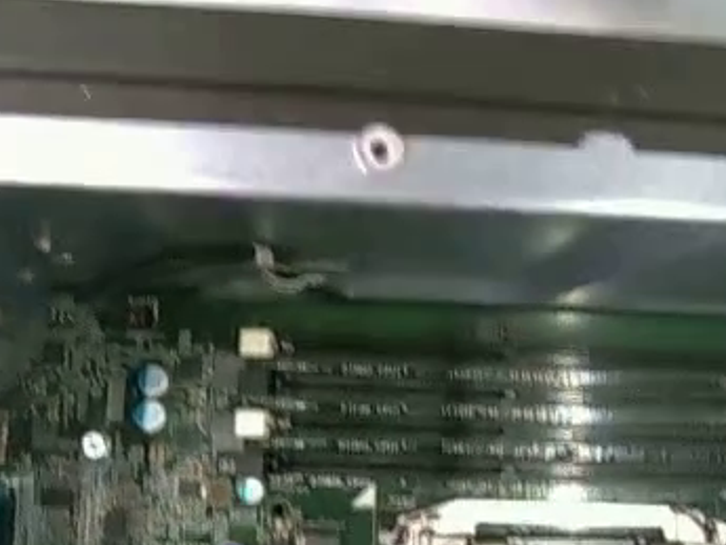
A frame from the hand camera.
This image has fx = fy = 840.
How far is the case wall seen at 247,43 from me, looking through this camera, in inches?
3.2

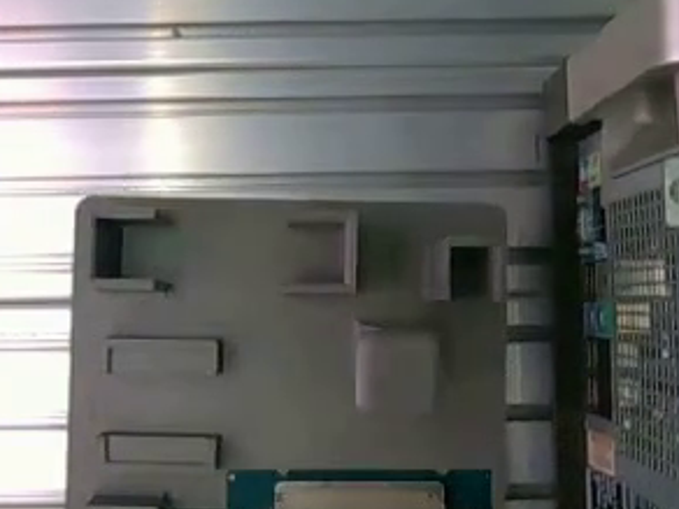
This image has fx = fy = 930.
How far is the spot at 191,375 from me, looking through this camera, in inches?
17.8

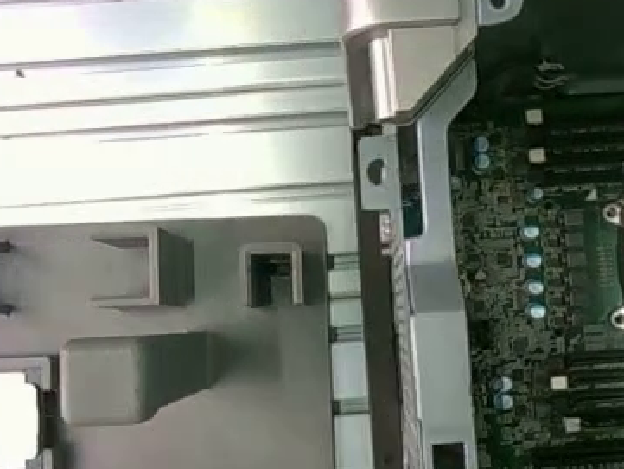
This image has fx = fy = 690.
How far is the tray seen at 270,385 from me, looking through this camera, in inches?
14.5

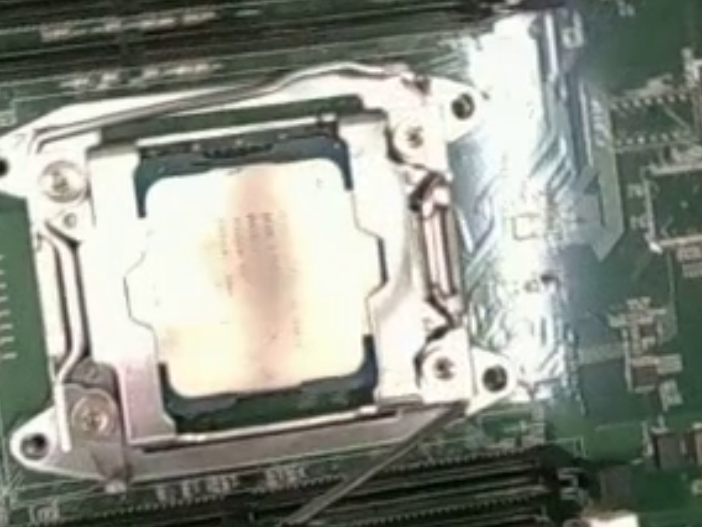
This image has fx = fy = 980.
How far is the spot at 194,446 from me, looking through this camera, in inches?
7.8

